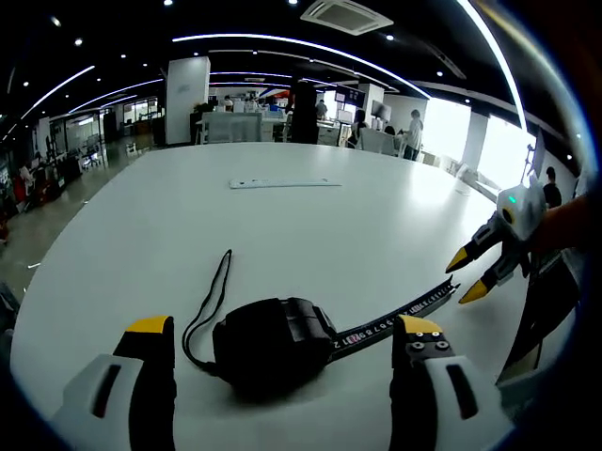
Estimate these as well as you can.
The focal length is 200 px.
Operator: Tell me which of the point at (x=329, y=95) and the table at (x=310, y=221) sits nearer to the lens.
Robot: the table at (x=310, y=221)
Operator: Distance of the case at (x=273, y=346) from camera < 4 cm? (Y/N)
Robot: N
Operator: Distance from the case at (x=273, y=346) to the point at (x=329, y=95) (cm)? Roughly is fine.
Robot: 655 cm
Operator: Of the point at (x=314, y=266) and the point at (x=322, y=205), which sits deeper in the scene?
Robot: the point at (x=322, y=205)
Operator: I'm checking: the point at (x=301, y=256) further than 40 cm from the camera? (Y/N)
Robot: N
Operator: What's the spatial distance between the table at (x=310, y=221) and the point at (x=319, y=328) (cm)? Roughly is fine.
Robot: 26 cm
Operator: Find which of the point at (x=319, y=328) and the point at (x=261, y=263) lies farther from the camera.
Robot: the point at (x=261, y=263)
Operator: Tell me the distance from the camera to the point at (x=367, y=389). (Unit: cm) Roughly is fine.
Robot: 13 cm
